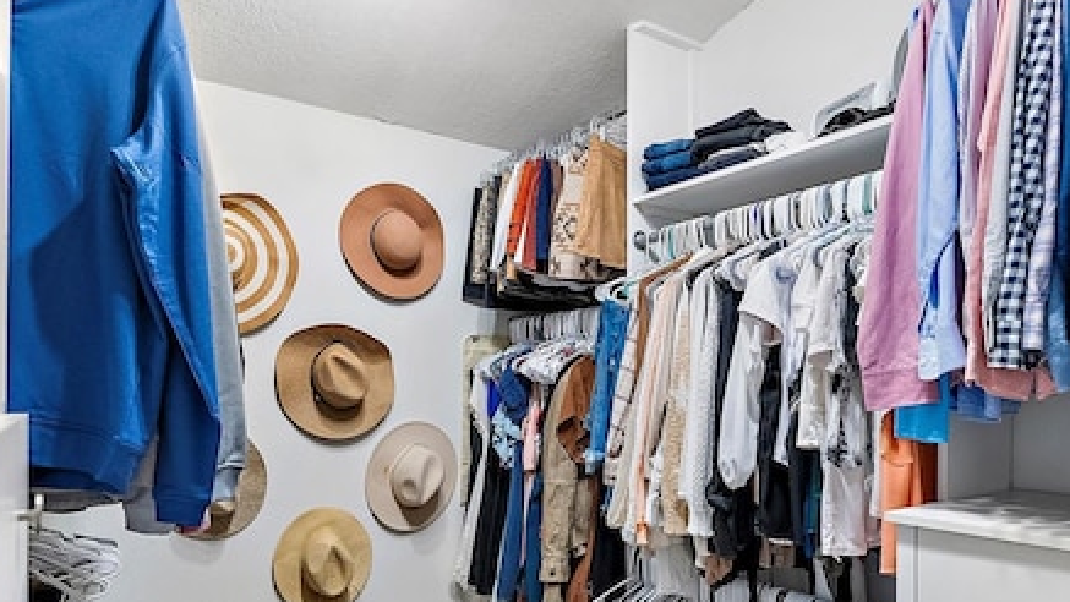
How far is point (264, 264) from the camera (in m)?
1.95
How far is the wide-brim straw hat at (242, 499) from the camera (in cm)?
195.3
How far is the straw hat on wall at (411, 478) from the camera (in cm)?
218.9
